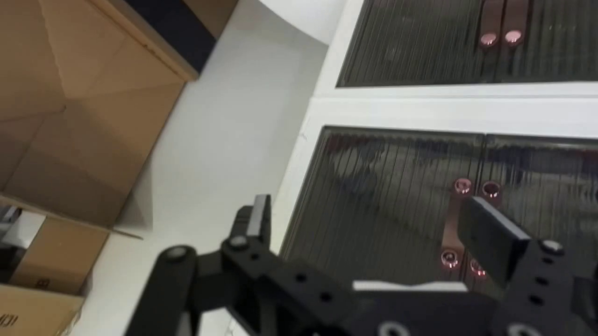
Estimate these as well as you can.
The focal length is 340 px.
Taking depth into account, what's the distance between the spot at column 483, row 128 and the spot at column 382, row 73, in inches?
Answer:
Around 5.9 inches.
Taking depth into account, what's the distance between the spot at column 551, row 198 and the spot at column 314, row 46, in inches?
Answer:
Around 33.3 inches.
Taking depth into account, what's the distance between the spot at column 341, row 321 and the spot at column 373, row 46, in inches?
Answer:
Around 18.2 inches.
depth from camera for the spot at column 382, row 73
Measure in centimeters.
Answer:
It's about 45.4 centimeters away.
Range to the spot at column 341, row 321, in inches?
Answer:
Somewhere near 3.0 inches.
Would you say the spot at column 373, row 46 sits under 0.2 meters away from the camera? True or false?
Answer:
False.
